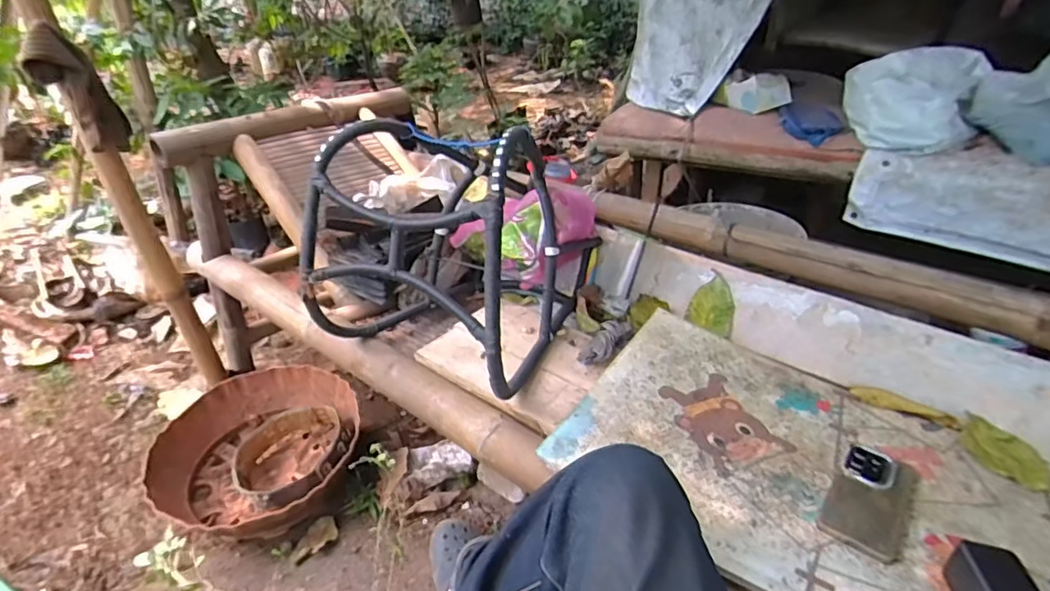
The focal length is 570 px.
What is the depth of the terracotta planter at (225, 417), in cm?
109.4
